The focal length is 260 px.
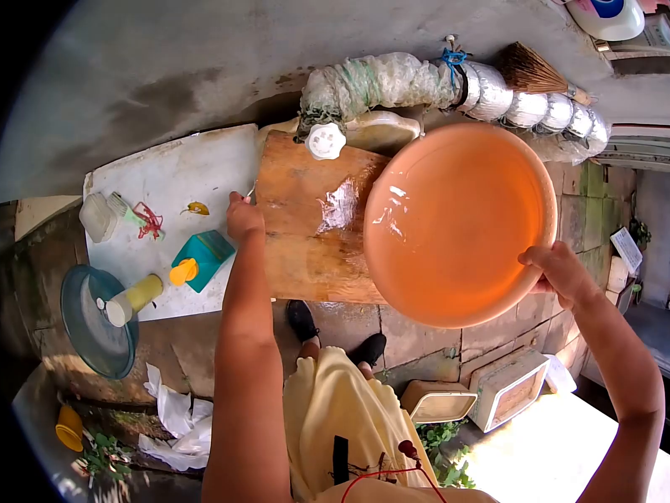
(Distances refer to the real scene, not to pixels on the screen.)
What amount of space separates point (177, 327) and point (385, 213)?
1.020m

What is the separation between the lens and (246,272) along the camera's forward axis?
352mm

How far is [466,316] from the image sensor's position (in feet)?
1.039

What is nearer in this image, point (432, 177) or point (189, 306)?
point (432, 177)

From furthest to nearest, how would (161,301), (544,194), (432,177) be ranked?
(161,301), (432,177), (544,194)

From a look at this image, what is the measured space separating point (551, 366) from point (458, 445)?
3.522 feet

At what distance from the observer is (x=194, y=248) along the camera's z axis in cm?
40.6

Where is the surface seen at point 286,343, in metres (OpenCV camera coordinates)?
(-0.221, 0.395, 1.064)

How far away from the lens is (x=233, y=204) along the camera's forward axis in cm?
46.6

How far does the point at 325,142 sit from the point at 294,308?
0.870 meters

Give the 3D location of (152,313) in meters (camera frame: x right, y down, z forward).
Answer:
(-0.524, 0.164, 0.576)

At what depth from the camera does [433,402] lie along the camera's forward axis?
1310 mm

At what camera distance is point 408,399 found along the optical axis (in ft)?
3.650

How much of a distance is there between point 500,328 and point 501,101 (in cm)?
155.5

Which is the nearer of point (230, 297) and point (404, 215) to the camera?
point (230, 297)

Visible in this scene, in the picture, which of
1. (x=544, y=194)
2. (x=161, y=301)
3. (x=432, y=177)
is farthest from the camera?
(x=161, y=301)

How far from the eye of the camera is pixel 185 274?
33.5 centimetres

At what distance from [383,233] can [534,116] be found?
14.68 inches

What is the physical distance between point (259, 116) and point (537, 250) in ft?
2.055

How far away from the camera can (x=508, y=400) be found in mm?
1269

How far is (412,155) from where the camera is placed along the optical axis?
1.606ft

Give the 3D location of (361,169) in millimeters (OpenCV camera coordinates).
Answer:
(54, -181, 546)

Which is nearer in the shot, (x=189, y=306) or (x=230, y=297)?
(x=230, y=297)
